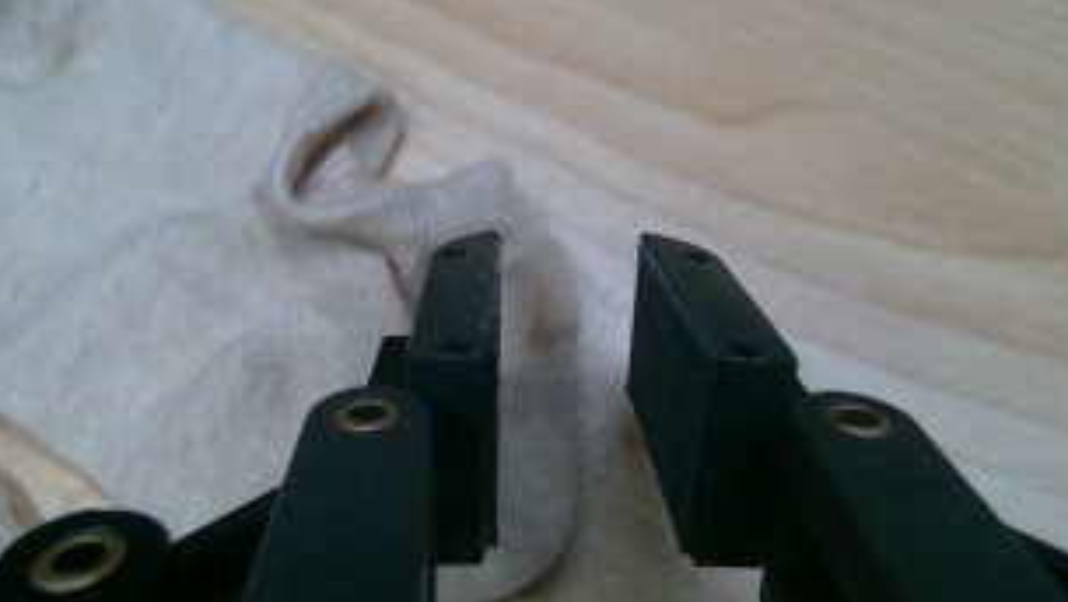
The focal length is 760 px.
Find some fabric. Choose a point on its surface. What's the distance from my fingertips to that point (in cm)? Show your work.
Where the fingertips would meet: at (566, 317), depth ≈ 11.2 cm
Fabric: at (103, 190), depth ≈ 13.2 cm
Forward = object depth - fingertip depth = 13.2 - 11.2 = 2.0 cm
Right of the fingertips ≈ -7.9 cm
Down from the fingertips ≈ -2.1 cm
Distance = √(forward² + right² + down²) = √(2.0² + (-7.9)² + (-2.1)²) = 8.4 cm
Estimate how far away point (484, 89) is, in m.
0.15
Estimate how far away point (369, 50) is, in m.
0.16
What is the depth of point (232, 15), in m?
0.16
